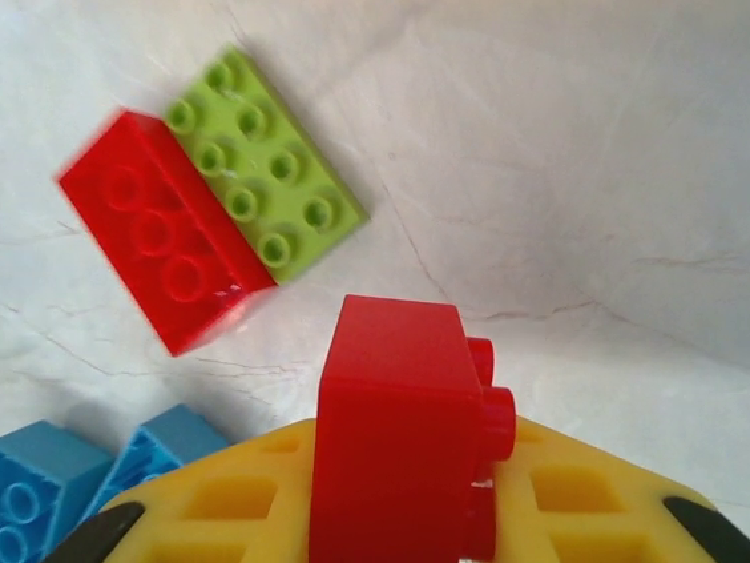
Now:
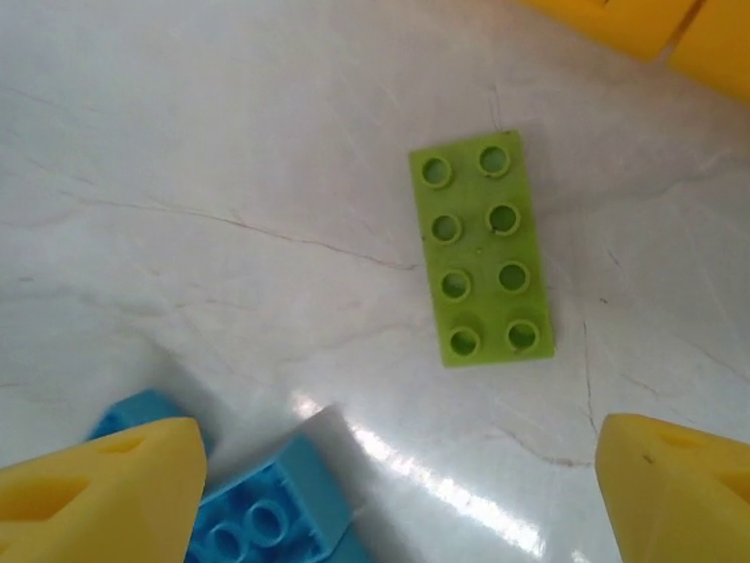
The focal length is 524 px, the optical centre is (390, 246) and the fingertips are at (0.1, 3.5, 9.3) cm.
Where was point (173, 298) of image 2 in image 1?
[39, 328]
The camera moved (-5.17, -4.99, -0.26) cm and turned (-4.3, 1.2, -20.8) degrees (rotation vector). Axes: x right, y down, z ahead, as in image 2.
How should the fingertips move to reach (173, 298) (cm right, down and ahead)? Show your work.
In image 1: (39, 328)
Lens distortion: small
Without the rotation = (39, 328) rotated by (4.3, -1.2, 20.8) degrees = (24, 156)
Parallax in x = 24 − 173 = -149 px
Pixels from centre = 24 − 390 = -366 px
Depth = (focal length × move right − pixels from centre × move ahead) ÷ parallax = (524 × (-5.17) − (-366) × (-0.26)) ÷ (-149) = (-2709.08 − 95.16) ÷ (-149) = -2804.24 ÷ (-149) = 18.8 cm
Right of the camera = (x − centre x) × depth ÷ focal length = (173 − 390) × 18.8 ÷ 524 = -7.8 cm
Down from the camera = (y − centre y) × depth ÷ focal length = (298 − 246) × 18.8 ÷ 524 = 1.9 cm
From the fingertips = (right, down, depth) − fingertips = (-7.8, 1.9, 18.8) − (0.1, 3.5, 9.3) = (-7.9, -1.6, 9.5) cm
Between the fingers? no
